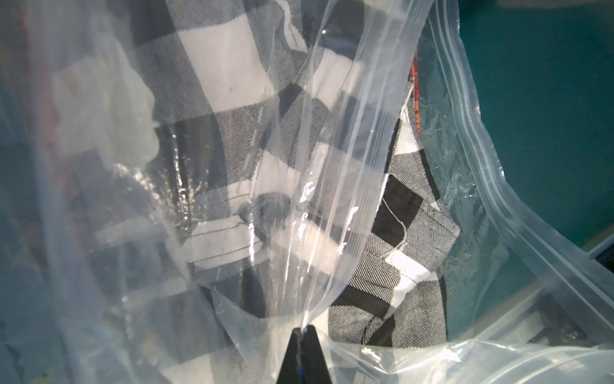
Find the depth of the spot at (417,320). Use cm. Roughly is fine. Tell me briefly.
From the lens, the spot at (417,320) is about 16 cm away.

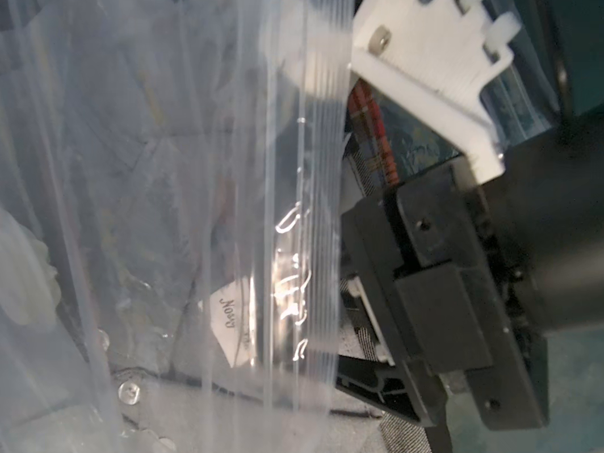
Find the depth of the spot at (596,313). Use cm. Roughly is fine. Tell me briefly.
From the lens, the spot at (596,313) is about 11 cm away.

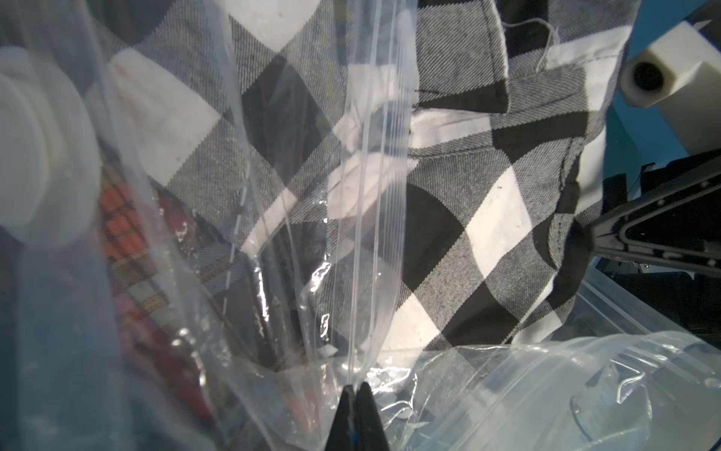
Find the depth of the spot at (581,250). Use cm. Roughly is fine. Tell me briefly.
From the lens, the spot at (581,250) is about 17 cm away.

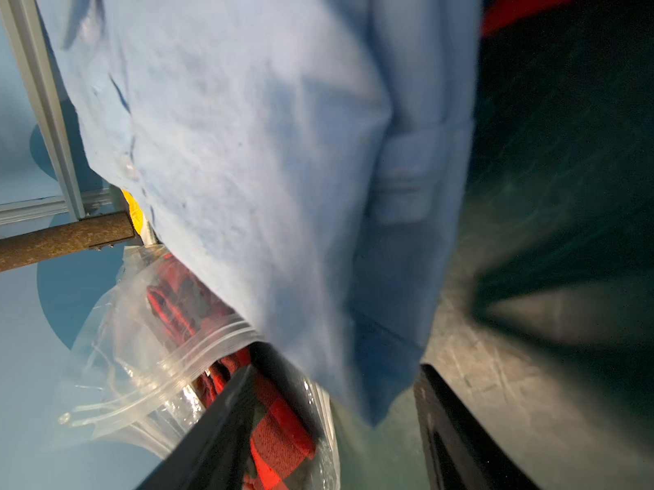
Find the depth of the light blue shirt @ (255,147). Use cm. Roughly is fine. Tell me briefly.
From the lens, the light blue shirt @ (255,147) is about 6 cm away.

